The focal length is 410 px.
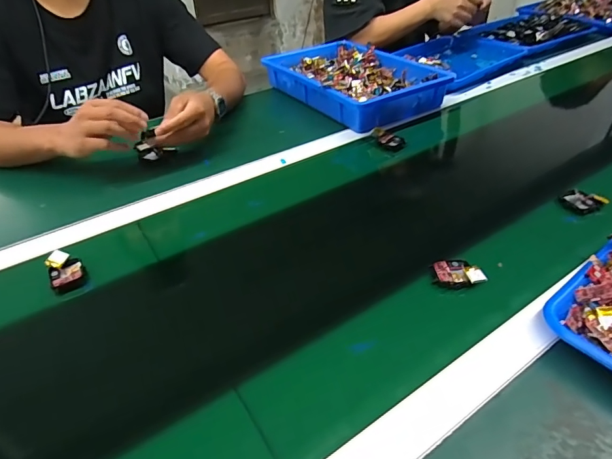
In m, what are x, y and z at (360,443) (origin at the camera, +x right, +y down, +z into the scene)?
(0.056, 0.221, 0.417)

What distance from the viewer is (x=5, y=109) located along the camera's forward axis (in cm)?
76.0

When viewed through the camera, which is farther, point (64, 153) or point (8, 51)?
point (8, 51)

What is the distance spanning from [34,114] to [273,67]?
0.490m

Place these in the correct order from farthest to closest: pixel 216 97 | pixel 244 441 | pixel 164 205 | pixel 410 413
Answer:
pixel 216 97 > pixel 164 205 > pixel 410 413 > pixel 244 441

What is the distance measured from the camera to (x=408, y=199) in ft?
4.840

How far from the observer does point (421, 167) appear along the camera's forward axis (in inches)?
56.03

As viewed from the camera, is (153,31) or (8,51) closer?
(8,51)

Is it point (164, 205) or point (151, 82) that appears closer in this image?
point (164, 205)

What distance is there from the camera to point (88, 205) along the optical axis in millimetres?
620

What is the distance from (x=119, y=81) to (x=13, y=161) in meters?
0.289

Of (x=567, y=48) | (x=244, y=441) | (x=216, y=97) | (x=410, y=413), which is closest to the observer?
(x=244, y=441)

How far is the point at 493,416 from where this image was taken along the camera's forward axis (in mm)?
335

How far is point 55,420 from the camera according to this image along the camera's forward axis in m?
0.707

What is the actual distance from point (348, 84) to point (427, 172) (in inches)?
26.57

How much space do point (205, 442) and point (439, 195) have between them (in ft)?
4.152

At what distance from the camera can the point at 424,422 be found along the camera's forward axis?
401 mm

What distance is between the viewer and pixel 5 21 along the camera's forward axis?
28.79 inches

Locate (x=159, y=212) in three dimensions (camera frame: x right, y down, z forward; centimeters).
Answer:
(-20.7, -2.5, 57.5)

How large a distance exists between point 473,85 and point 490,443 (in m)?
0.816

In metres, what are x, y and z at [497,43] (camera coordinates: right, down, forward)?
(0.509, -0.493, 1.074)

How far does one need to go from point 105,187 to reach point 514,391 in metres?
0.614

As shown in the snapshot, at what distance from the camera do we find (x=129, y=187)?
0.648 m
